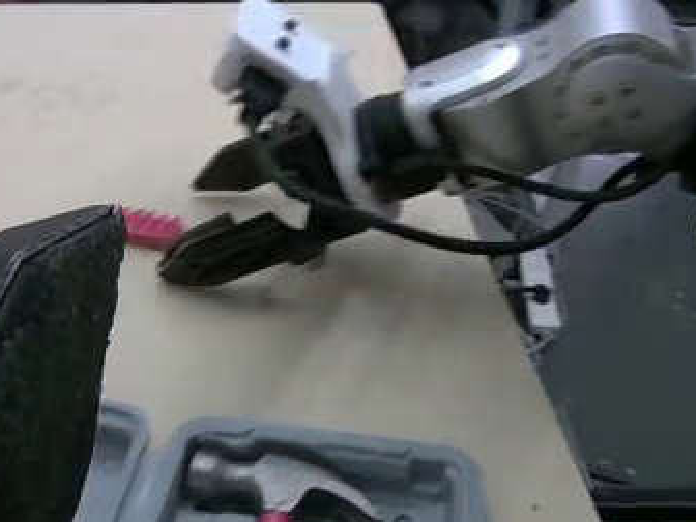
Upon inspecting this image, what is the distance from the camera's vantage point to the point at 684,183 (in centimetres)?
39.0

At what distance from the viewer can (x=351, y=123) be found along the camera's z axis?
0.399 metres

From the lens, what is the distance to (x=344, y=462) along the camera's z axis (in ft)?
1.099

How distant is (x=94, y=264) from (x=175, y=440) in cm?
26.4

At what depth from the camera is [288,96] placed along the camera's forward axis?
399 mm

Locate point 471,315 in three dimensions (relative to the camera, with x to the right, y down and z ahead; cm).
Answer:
(6.6, 3.0, 43.7)

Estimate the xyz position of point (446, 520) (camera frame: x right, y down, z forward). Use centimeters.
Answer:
(3.9, 10.4, 32.1)

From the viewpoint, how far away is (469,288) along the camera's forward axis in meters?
0.457

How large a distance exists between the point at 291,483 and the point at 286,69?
19.2 cm

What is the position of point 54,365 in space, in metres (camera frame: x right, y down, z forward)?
(-0.027, 0.010, 0.076)

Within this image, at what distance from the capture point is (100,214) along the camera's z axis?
97mm

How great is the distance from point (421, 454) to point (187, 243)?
0.578 ft

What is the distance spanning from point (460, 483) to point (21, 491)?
0.279m

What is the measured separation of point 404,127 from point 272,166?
6.7cm

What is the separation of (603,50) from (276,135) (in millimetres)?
158

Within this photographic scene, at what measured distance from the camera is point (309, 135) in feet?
1.318

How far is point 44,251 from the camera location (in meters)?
0.078

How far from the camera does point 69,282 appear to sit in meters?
0.080
